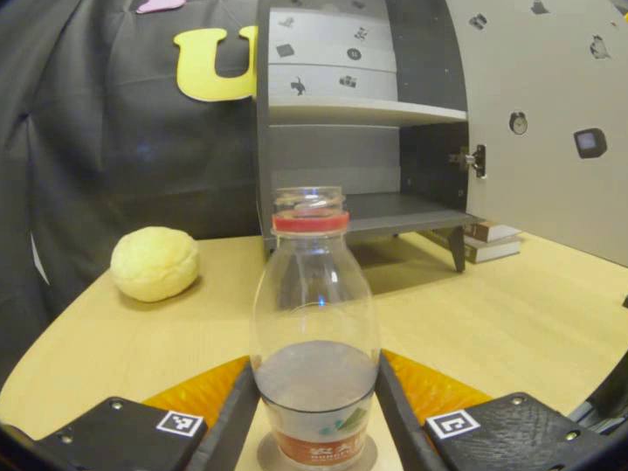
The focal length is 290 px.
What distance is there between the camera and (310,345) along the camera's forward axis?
0.339 ft

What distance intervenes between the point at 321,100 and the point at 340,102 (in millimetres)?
27

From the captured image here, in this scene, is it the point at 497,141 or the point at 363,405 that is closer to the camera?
the point at 363,405

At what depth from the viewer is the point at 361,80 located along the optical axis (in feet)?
1.956

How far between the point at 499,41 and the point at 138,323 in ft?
2.582

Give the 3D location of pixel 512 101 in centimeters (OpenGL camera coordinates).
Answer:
(30.5, 22.7, -29.9)

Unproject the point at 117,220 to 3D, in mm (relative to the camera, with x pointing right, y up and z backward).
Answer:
(-580, 40, -675)

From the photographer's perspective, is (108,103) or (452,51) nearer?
(452,51)

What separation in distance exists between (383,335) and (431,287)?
0.173 m

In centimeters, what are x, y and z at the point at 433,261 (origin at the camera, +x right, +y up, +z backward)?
(26.9, -7.0, -58.5)

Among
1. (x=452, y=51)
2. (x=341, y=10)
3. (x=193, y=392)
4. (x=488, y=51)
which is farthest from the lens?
(x=341, y=10)

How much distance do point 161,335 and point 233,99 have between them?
667 millimetres

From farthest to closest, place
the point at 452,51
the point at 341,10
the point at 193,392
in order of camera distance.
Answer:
the point at 341,10
the point at 452,51
the point at 193,392

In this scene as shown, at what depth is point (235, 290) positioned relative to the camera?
1.619ft

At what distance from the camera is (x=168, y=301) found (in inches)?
17.24

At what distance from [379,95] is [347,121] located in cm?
18.7

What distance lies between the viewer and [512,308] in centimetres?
38.0

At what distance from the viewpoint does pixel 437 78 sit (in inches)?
18.30

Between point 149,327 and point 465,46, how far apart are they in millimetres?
776

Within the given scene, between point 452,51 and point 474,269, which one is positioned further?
point 474,269

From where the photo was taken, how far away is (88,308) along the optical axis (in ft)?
1.225

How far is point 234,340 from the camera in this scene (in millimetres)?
356

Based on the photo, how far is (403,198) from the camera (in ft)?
1.954
